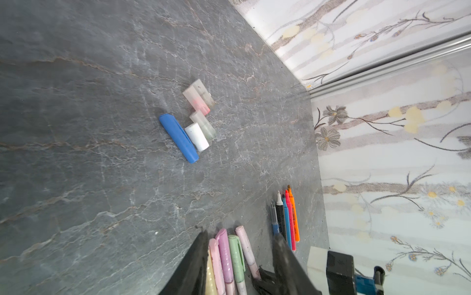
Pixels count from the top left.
Question: Work out how far left or right the purple cap near [221, 237] is from the claw. (in mm)
Answer: 21 mm to the left

Question: For the TCP to reach the blue pen cap near [169, 122], what translation is needed in the TCP frame? (in mm)
Answer: 72 mm to the left / 32 mm up / 99 mm forward

Question: How far does the TCP still need to travel forward to reach the level of the purple cap near [221, 237]? (in mm)
Answer: 70 mm

